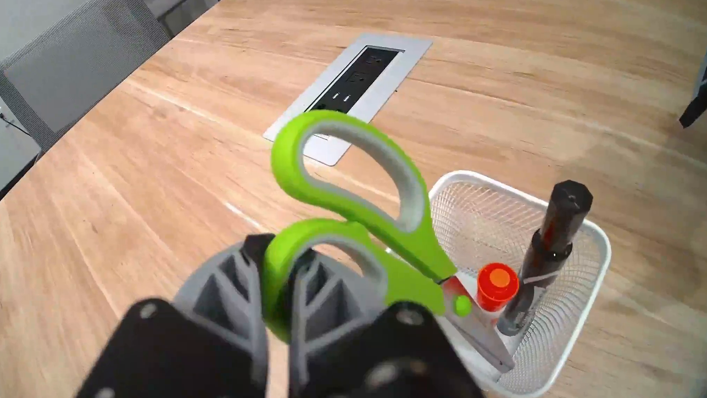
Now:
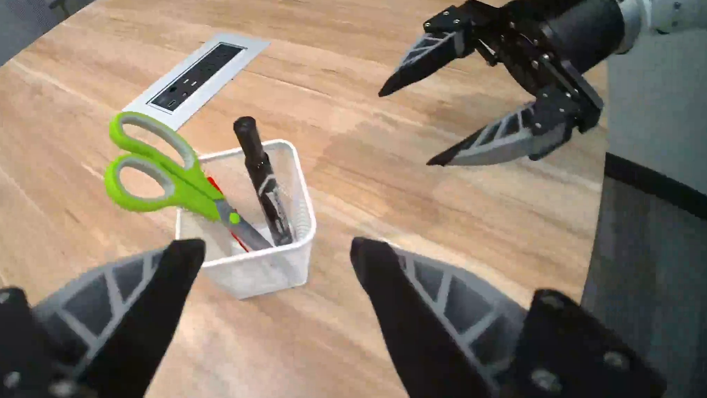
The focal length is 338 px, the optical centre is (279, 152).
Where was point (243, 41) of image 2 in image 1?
[395, 42]
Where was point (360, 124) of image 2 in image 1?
[592, 148]
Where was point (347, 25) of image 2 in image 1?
[525, 14]
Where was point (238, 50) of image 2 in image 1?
[393, 53]
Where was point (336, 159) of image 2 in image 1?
hidden
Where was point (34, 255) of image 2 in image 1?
hidden
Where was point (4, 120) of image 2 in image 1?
[126, 147]
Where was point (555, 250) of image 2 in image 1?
out of view
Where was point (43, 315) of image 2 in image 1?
on the gripper
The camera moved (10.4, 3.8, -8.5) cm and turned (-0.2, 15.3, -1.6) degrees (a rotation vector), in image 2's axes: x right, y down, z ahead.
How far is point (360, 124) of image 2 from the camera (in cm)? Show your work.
In image 1: (592, 148)
Lens distortion: too large to triangulate
Depth by eye ≈ 43.0 cm
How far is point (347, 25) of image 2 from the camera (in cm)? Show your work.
In image 1: (525, 14)
Lens distortion: too large to triangulate
Depth by eye ≈ 59.4 cm
